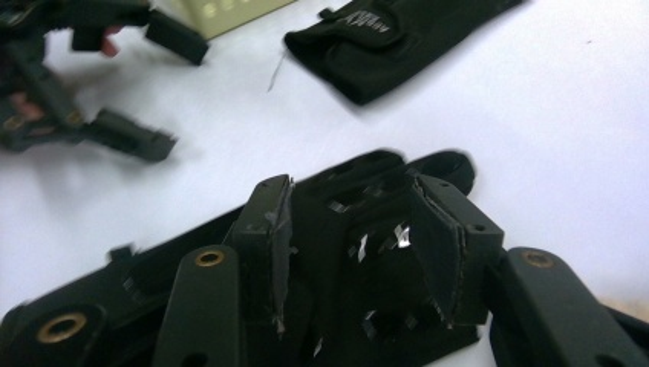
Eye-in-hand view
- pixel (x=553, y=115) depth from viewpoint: 196 millimeters
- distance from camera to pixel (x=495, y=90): 210 millimeters
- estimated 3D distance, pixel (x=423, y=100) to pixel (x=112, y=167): 196 millimeters
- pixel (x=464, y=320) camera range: 75 millimeters
